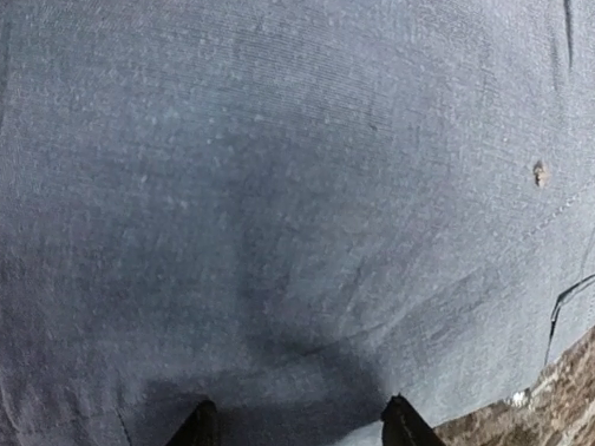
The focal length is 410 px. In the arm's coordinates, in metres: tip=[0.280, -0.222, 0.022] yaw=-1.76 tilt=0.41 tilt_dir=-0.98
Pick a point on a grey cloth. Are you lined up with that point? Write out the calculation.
Grey cloth: at (236, 151)
Where the gripper would land: (294, 401)
Gap right in the image ~ -0.012 m
Gap up in the image ~ 0.066 m
Image right, in the arm's axes = (cos(yaw), sin(yaw)) = (cos(-1.76), sin(-1.76)) = (-0.188, -0.982)
Image up, in the arm's axes = (-sin(yaw), cos(yaw)) = (0.982, -0.188)
Move = gap right * image right + gap up * image up = -0.012 * (-0.188, -0.982) + 0.066 * (0.982, -0.188) = (0.067, -0.001) m
Goal = tip + move = (0.280, -0.222) + (0.067, -0.001) = (0.347, -0.223) m
Distance to move = sqrt(0.067**2 + (-0.001)**2) = 0.067 m
Lined up (within 0.02 m)? 0.067 >= 0.02, so no
